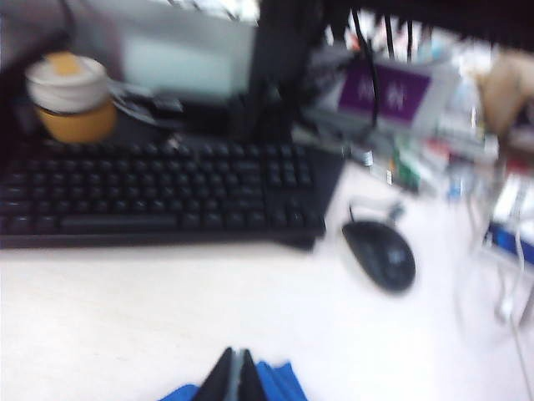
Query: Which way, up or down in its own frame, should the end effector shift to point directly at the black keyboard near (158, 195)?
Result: down
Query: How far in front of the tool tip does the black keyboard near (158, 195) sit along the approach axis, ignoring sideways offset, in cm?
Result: 31.4 centimeters
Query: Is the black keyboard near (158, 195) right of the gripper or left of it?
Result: left
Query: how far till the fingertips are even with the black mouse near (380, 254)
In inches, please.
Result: 11.1 inches
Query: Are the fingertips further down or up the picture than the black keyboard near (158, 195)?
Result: down
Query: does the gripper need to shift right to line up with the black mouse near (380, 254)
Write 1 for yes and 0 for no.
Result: 1
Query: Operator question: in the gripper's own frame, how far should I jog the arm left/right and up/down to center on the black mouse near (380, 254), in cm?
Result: right 12.6 centimeters, down 18.0 centimeters
